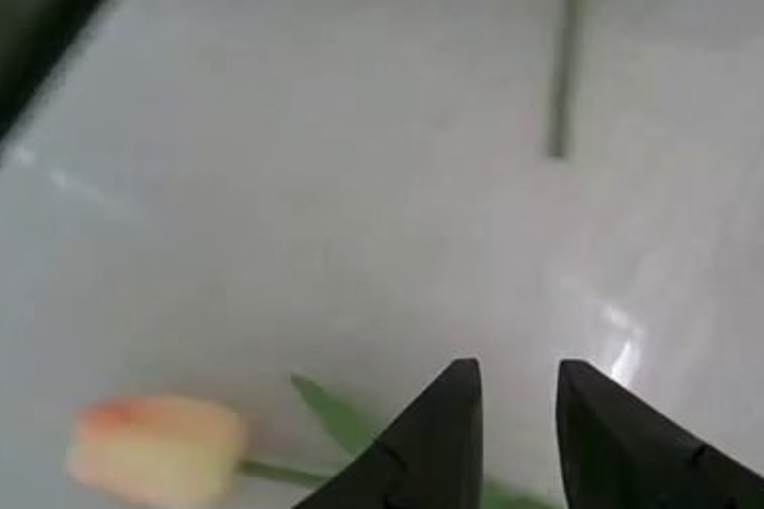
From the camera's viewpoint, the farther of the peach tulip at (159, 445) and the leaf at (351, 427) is the leaf.
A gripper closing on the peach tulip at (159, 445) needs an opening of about 4 centimetres.
